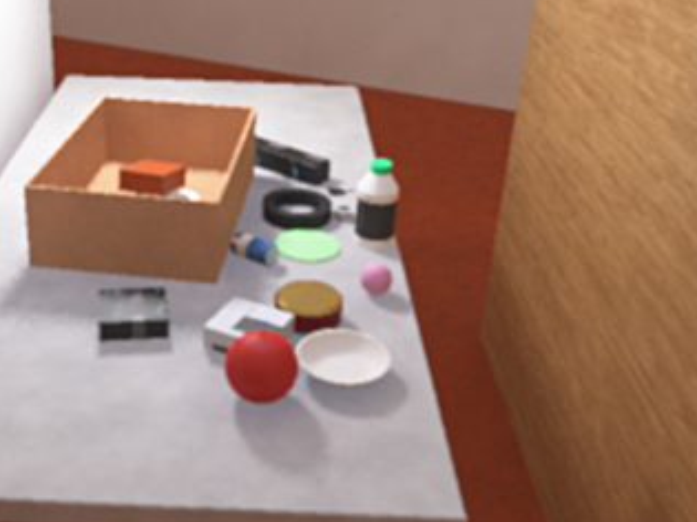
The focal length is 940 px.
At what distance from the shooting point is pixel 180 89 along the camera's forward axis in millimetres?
1954

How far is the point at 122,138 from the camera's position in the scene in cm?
155.8

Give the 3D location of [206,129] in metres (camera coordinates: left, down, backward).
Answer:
(0.236, -0.219, -1.545)

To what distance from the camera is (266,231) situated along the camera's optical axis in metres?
1.400

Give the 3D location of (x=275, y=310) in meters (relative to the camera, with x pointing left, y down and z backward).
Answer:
(0.090, 0.060, -1.146)

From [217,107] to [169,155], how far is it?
12.4cm

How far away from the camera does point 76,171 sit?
1.409 meters

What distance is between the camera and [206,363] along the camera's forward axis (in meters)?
1.088

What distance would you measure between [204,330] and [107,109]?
0.593 metres

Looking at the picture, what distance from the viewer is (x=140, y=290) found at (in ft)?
3.825

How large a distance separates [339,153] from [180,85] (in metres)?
0.482

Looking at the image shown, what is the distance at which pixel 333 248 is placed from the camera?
135.8 cm

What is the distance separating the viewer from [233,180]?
51.93 inches

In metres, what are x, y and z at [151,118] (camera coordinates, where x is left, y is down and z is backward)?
(0.329, -0.238, -1.540)

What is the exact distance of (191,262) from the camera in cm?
123.6

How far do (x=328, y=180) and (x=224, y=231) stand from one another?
34.8 cm
